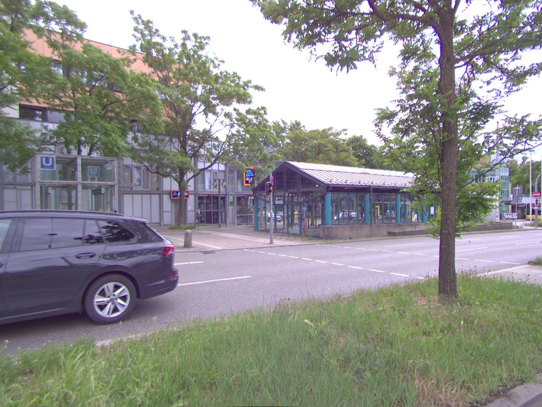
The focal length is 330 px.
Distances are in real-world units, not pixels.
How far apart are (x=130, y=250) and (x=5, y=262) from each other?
1361 mm

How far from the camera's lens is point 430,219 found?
477 centimetres

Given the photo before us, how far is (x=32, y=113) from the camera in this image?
28.9 m

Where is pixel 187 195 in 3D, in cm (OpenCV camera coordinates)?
(-773, -73, 3057)

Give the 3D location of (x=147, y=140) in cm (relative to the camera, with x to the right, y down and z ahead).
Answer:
(-896, -434, 2394)

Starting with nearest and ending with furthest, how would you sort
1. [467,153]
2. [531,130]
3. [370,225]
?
[531,130], [467,153], [370,225]

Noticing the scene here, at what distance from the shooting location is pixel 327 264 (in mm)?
9301

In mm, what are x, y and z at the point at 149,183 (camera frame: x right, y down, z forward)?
(-10547, -1666, 28765)

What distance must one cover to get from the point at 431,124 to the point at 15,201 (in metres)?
27.2

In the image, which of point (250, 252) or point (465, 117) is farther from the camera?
point (250, 252)

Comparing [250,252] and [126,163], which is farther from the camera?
[126,163]

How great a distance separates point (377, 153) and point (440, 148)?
0.80 metres

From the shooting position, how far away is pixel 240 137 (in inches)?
955

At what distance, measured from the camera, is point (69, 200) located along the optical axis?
48.0ft

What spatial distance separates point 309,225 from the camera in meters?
27.8

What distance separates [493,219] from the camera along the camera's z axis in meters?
32.2

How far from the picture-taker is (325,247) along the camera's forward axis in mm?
14145

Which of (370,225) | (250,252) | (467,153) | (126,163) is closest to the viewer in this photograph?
(467,153)

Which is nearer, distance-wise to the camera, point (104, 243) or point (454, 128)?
point (104, 243)

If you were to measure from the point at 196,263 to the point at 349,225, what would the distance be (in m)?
12.2

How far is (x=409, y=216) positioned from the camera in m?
24.4

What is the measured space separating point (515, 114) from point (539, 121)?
41cm

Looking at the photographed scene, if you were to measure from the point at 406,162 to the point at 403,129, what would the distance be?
478mm
